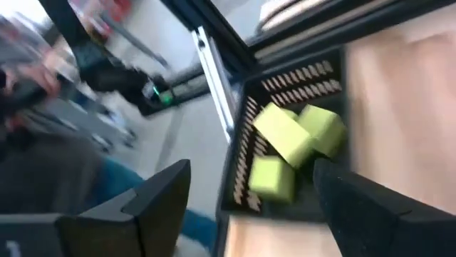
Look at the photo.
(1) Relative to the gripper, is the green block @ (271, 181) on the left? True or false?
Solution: false
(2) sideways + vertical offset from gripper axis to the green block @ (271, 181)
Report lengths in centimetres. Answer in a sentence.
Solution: The sideways and vertical offset from the gripper's axis to the green block @ (271, 181) is 2.3 cm to the right and 5.3 cm down.
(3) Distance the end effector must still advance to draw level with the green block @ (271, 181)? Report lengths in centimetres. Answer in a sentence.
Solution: Along the tool axis, the green block @ (271, 181) sits beyond the tool tip by 7.0 cm.
